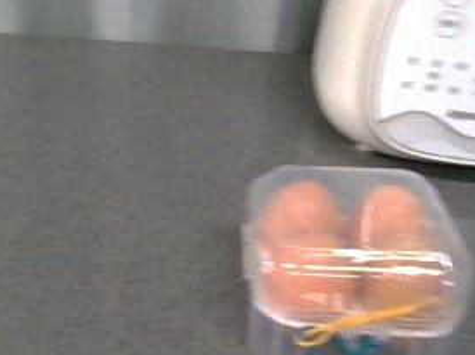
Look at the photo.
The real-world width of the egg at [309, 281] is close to 4 centimetres.
